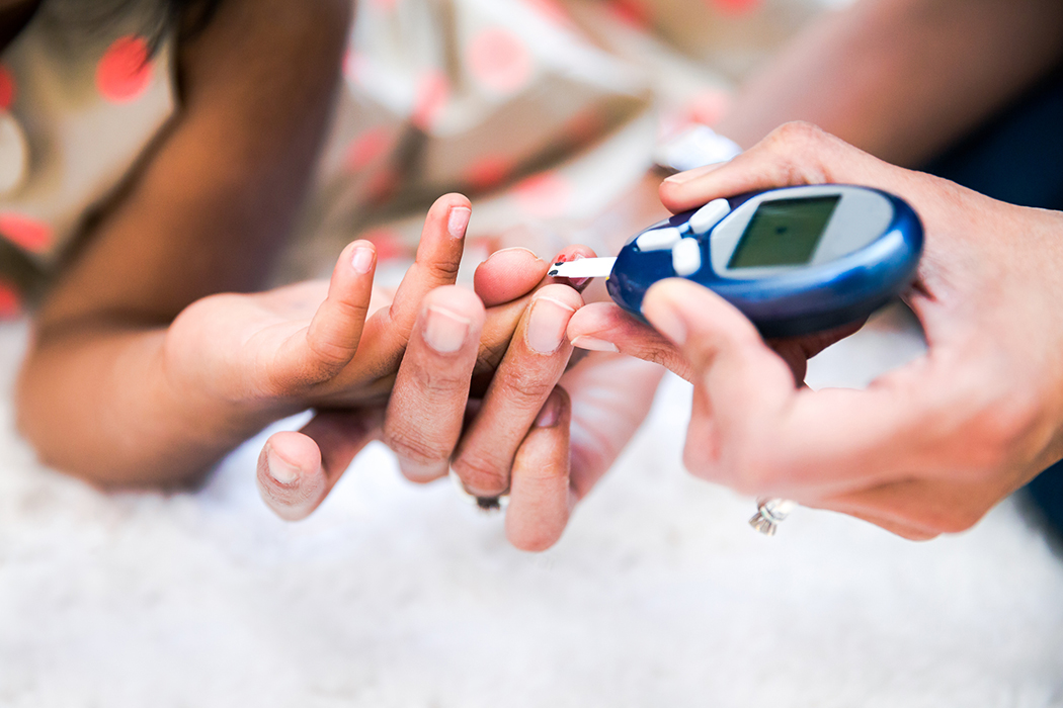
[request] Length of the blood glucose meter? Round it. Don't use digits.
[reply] Nine centimetres
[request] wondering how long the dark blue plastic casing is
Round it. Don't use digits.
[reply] Seven centimetres
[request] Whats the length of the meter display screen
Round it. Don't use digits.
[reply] Three centimetres
